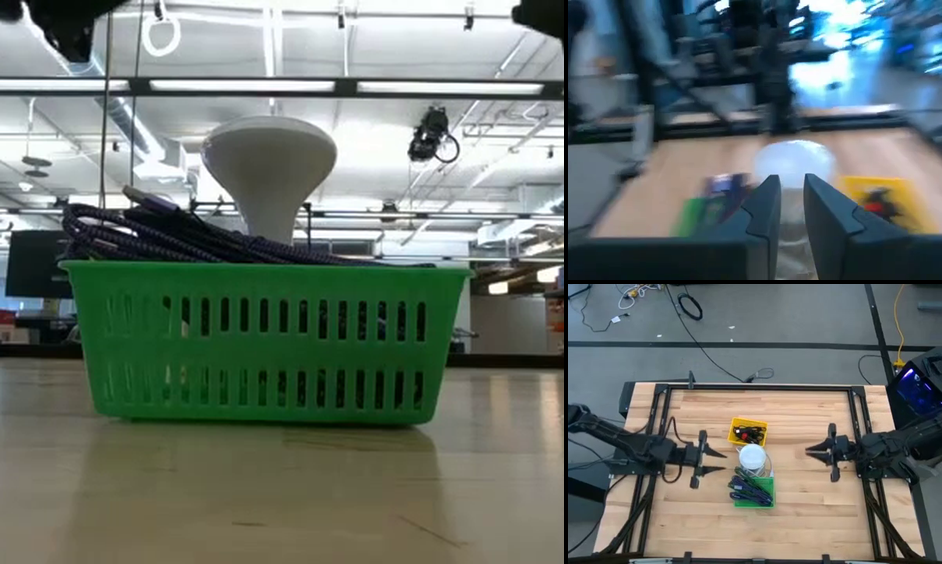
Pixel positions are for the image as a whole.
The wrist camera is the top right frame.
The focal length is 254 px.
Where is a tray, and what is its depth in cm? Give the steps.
Location: (905, 194)
Endpoints: (847, 175), (931, 216)
Span in the image = √((931 - 847)² + (216 - 175)²) = 93 px
Actual span ≈ 15.9 cm
Depth = focal length · actual span / span in the image = 254 · 15.9 / 93 = 43.4 cm
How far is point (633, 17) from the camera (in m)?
0.564
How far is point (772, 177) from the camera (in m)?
0.099
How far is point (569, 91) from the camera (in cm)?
65.9
